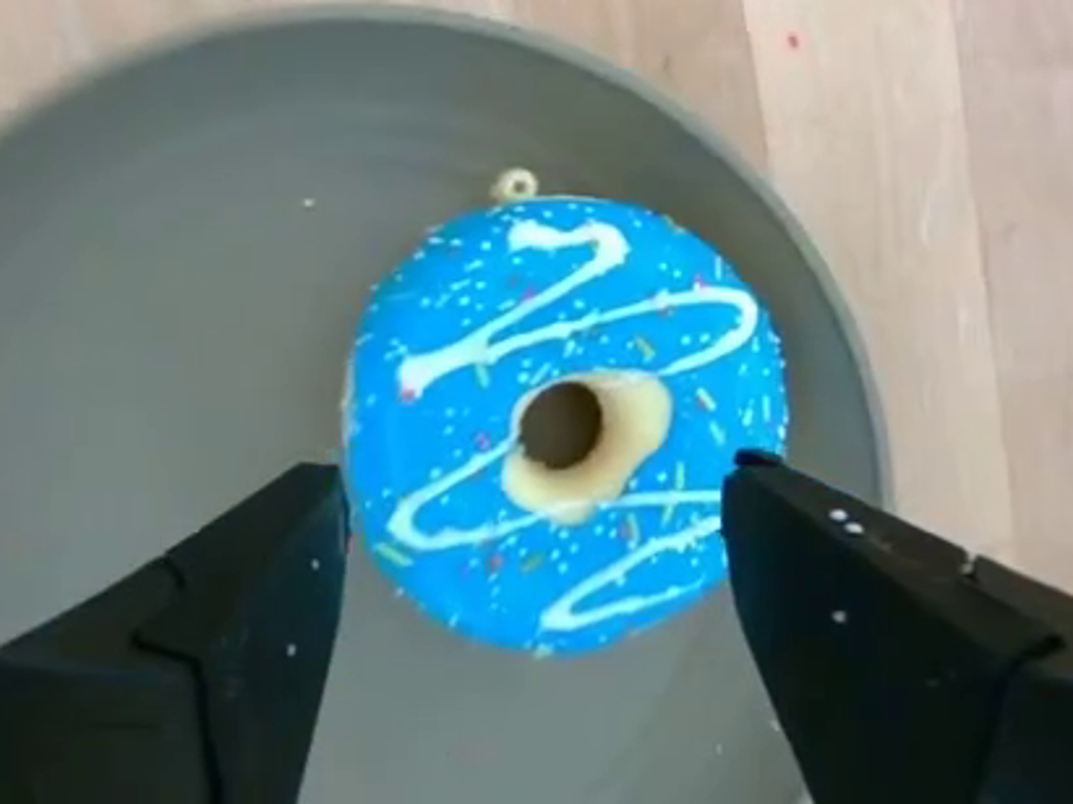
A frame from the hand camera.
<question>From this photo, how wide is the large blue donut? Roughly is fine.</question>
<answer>8cm.</answer>
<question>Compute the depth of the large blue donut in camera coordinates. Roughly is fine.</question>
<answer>14cm.</answer>
